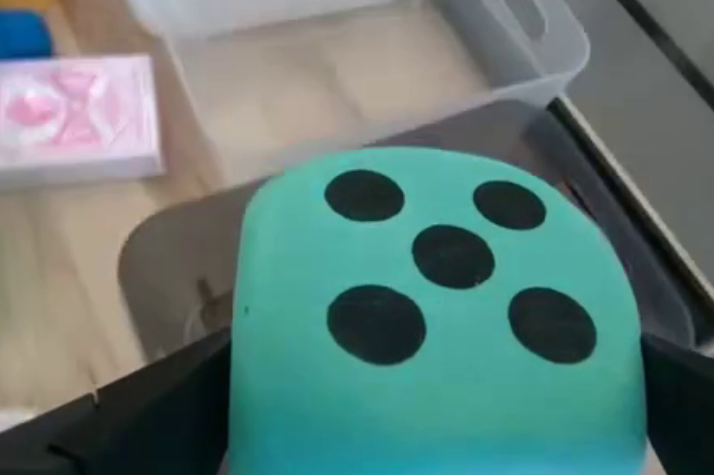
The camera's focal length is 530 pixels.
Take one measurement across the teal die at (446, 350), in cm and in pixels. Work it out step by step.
Real size ≈ 6.9 cm
Edge pixels: (235, 350), (638, 350)
Size in the image = 638 - 235 = 403 px
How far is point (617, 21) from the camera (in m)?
1.762
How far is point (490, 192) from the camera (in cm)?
11.0
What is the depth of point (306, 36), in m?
0.340
